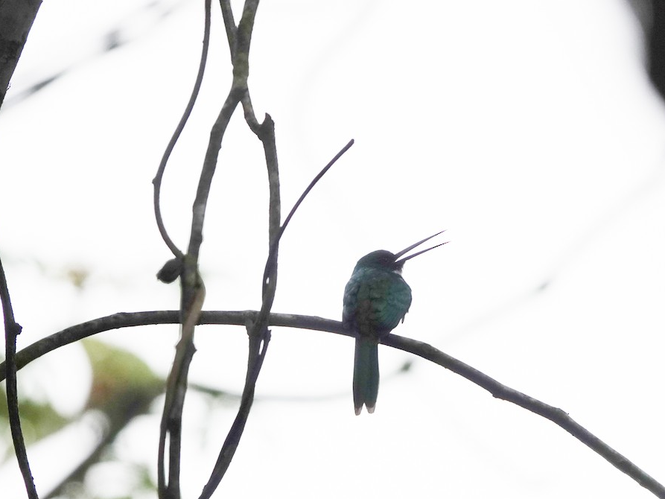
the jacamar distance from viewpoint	4.6 feet
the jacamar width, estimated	0.2 feet
